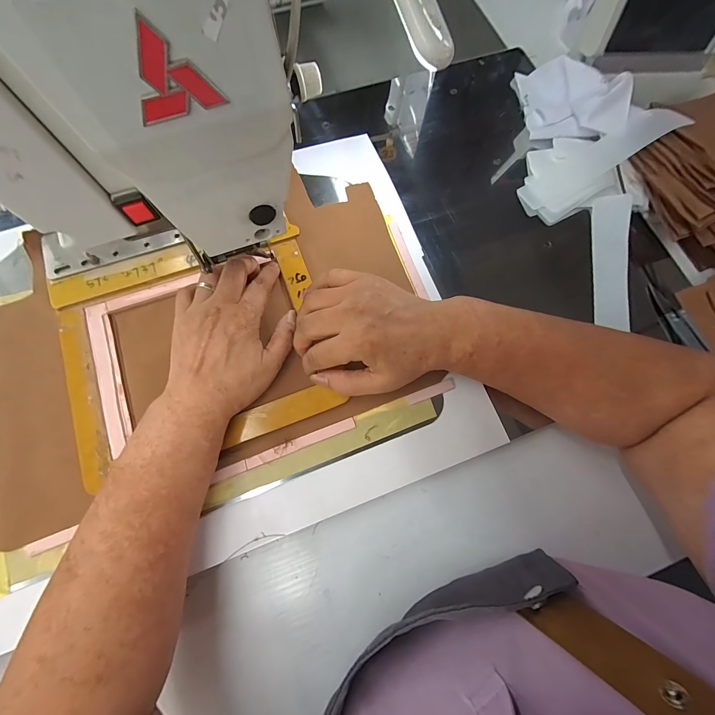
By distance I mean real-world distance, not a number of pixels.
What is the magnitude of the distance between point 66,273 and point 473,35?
0.658 meters

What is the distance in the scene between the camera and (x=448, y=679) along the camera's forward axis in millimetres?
195

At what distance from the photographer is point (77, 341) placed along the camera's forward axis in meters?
0.306

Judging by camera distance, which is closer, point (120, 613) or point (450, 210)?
point (120, 613)

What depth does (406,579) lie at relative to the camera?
283 millimetres

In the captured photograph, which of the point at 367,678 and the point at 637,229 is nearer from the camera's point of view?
the point at 367,678

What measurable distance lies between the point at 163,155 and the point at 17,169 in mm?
63

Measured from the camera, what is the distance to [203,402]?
0.254 meters

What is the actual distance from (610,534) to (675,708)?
179 millimetres

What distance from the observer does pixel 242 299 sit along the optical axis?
0.931 ft

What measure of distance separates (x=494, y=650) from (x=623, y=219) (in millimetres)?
420

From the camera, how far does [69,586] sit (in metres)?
0.194

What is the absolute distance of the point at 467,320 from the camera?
0.264 m

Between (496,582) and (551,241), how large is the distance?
337 mm

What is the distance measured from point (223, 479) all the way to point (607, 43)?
1.996ft

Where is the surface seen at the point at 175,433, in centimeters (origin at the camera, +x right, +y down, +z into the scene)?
(-13.3, 5.5, 23.8)

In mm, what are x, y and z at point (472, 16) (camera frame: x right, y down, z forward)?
(176, -523, 498)

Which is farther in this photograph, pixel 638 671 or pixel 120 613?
pixel 120 613

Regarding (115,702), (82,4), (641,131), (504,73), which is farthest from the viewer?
(504,73)

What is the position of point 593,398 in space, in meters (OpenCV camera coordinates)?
(0.184, 0.032, 0.253)

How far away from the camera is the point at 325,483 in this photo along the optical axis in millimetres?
301

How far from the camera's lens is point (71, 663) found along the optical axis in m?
0.177

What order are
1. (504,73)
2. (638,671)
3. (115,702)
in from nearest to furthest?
(638,671), (115,702), (504,73)
